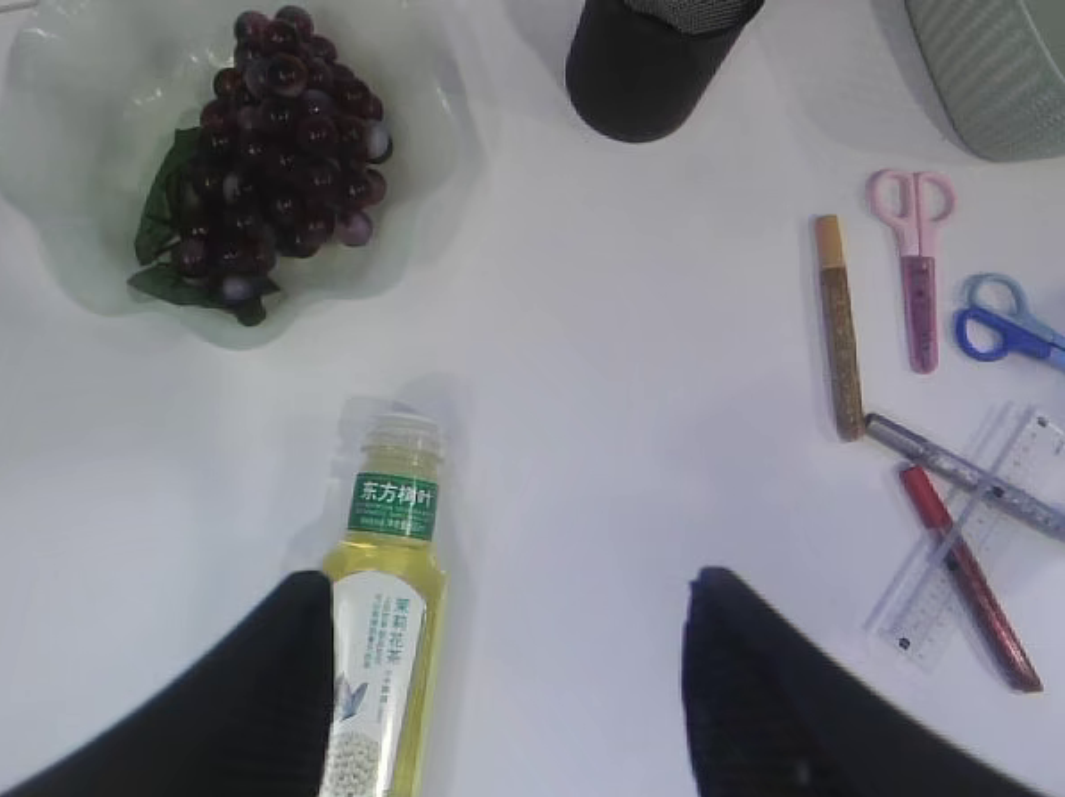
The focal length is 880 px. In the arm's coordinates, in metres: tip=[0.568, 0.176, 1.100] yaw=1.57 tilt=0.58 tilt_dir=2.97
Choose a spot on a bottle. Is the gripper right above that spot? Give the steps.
Bottle: at (382, 642)
Where the gripper would land: (429, 592)
Offset right in the picture: about -0.020 m
Offset up in the picture: about -0.021 m
Picture right, in the arm's axes = (cos(yaw), sin(yaw)) = (cos(1.57), sin(1.57)) = (0.001, 1.000)
Picture up, in the arm's axes = (-sin(yaw), cos(yaw)) = (-1.000, 0.001)
Move = offset right * picture right + offset up * picture up = -0.020 * (0.001, 1.000) + (-0.021) * (-1.000, 0.001) = (0.021, -0.020) m
Goal = tip + move = (0.568, 0.176) + (0.021, -0.020) = (0.589, 0.156) m
Distance to move = sqrt(0.021^2 + (-0.020)^2) = 0.029 m
Lined up (within 0.02 m)? 0.029 >= 0.02, so no
